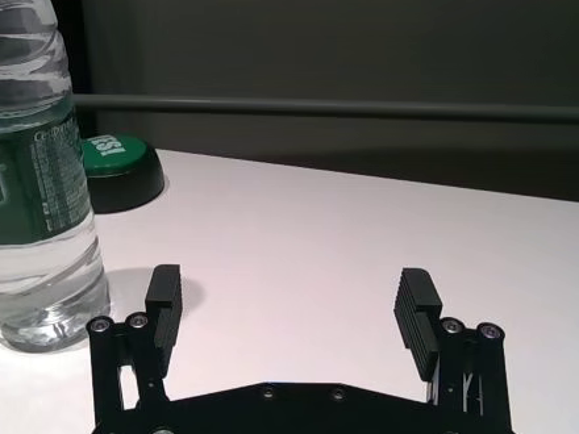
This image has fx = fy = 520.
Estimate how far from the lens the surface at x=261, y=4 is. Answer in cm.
Depth: 81.6 cm.
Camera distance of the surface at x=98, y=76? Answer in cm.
About 91.4 cm from the camera.
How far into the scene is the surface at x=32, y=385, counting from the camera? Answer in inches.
Roughly 9.5 in.
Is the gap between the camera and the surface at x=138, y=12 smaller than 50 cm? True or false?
False.
